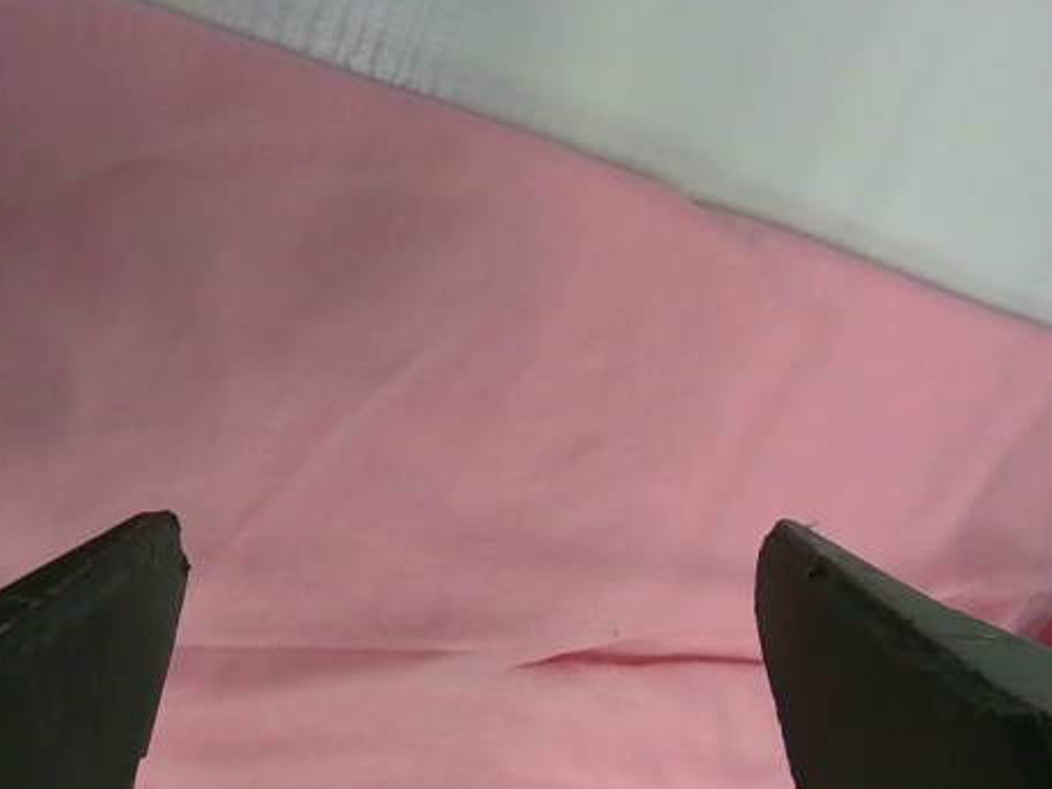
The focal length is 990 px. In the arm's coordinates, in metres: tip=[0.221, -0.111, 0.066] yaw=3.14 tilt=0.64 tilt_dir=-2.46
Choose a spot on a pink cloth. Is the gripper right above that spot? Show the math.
Pink cloth: pixel (60, 269)
Going straight down, the gripper lands at: (319, 404)
Error right in the image ≈ -0.042 m
Error up in the image ≈ 0.035 m
Image right, in the arm's axes = (cos(yaw), sin(yaw)) = (cos(3.14), sin(3.14)) = (-1.000, 0.002)
Image up, in the arm's axes = (-sin(yaw), cos(yaw)) = (-0.002, -1.000)
Move = error right · image right + error up · image up = -0.042 · (-1.000, 0.002) + 0.035 · (-0.002, -1.000) = (0.042, -0.035) m
Goal = tip + move = (0.221, -0.111) + (0.042, -0.035) = (0.263, -0.146) m
Distance to move = √(0.042² + (-0.035)²) = 0.055 m
Lined up (within 0.02 m)? 0.055 ≥ 0.02, so no
